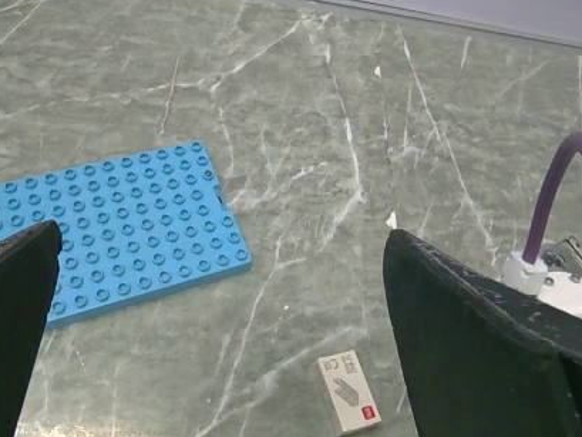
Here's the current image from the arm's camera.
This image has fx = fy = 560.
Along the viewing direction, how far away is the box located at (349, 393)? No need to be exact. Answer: The camera is 0.42 meters from the box located at (349, 393).
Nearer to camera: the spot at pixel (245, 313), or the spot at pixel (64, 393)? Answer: Pretty sure it's the spot at pixel (64, 393).
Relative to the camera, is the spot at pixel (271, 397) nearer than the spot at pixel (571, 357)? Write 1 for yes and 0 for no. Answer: 0
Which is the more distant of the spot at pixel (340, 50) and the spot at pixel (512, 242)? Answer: The spot at pixel (340, 50) is further.
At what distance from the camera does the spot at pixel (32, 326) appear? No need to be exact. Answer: I'd say 0.13 meters.
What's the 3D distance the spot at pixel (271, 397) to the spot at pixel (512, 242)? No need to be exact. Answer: approx 0.28 meters
